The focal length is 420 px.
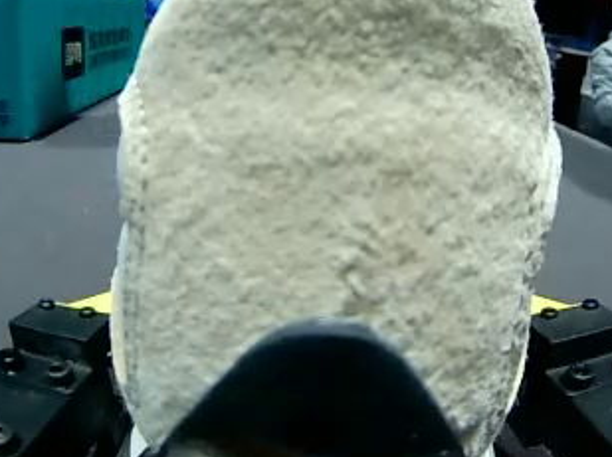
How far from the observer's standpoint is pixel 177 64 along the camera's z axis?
50 millimetres

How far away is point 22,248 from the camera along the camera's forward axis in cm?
17.8

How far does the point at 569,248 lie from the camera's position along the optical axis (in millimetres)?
198

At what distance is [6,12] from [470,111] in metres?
0.38

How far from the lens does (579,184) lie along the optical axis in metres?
0.28

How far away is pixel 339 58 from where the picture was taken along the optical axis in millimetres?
48

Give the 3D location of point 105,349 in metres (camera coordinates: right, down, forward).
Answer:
(-0.043, 0.028, 0.082)

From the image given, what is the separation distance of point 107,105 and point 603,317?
525mm

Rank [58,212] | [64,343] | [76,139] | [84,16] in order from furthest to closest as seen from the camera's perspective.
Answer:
[84,16], [76,139], [58,212], [64,343]

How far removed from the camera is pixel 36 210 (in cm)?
21.3

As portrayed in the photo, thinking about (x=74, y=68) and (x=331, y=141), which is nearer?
(x=331, y=141)

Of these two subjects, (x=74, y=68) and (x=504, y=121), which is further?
(x=74, y=68)

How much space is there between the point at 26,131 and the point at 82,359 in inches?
13.22

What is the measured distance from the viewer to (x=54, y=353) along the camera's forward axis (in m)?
0.07

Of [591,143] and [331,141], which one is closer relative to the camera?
[331,141]

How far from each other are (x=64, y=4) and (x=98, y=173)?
0.703 feet

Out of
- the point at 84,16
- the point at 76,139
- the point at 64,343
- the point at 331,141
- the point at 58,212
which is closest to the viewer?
the point at 331,141

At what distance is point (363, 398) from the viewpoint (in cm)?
5.0

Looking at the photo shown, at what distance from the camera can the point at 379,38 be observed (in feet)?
0.15

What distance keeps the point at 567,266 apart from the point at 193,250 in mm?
197

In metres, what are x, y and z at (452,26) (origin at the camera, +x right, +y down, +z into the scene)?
(0.019, -0.026, 0.047)

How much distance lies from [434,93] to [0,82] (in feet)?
1.28

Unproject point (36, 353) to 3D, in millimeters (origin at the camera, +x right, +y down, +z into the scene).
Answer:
(-56, 30, 73)
